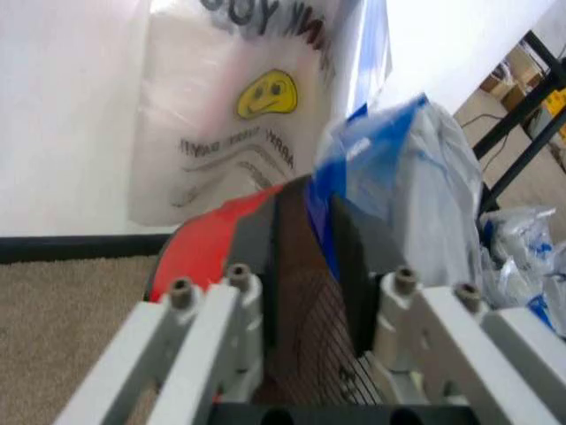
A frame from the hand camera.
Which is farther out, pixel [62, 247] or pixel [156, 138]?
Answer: pixel [62, 247]
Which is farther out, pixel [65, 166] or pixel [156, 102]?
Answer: pixel [65, 166]
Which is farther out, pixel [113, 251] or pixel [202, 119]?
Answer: pixel [113, 251]
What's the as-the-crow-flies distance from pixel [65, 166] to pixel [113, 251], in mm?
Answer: 192
